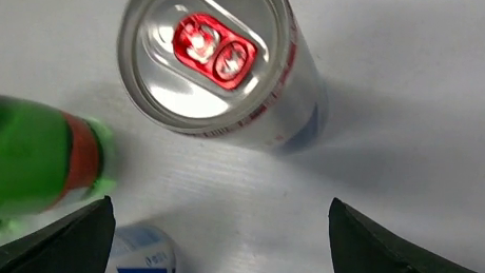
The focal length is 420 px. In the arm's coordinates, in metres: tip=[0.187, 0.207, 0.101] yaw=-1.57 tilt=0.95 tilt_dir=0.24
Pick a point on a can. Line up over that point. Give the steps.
Can: pixel (210, 47)
Going straight down, the gripper lands at: (278, 198)
Gap right in the image ≈ 0.011 m (measured in the arm's xy plane; from this camera angle, the point appears left of the landing spot)
Gap up in the image ≈ 0.048 m
Image right, in the arm's axes = (cos(yaw), sin(yaw)) = (cos(-1.57), sin(-1.57)) = (0.001, -1.000)
Image up, in the arm's axes = (-sin(yaw), cos(yaw)) = (1.000, 0.001)
Move = gap right × image right + gap up × image up = 0.011 × (0.001, -1.000) + 0.048 × (1.000, 0.001) = (0.048, -0.011) m
New position = tip + move = (0.187, 0.207) + (0.048, -0.011) = (0.235, 0.196) m
Distance to move = √(0.048² + (-0.011)²) = 0.049 m
Already lined up (within 0.02 m)? 0.049 ≥ 0.02, so no
